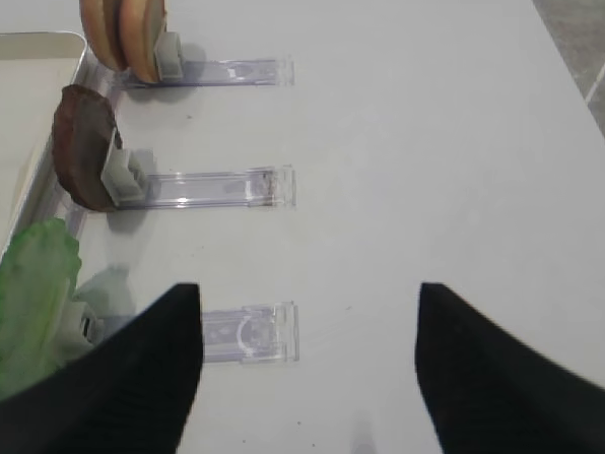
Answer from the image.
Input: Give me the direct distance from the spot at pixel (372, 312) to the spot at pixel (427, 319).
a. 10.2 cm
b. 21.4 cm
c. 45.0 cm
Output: b
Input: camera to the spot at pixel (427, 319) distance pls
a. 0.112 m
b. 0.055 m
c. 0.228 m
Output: a
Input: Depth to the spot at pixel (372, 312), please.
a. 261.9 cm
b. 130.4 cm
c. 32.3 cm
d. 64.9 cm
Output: c
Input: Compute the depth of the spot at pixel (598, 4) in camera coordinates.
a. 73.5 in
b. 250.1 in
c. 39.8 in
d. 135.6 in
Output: a
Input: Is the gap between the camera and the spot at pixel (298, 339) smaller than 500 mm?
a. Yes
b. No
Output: a
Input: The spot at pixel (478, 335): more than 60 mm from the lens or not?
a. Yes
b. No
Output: a
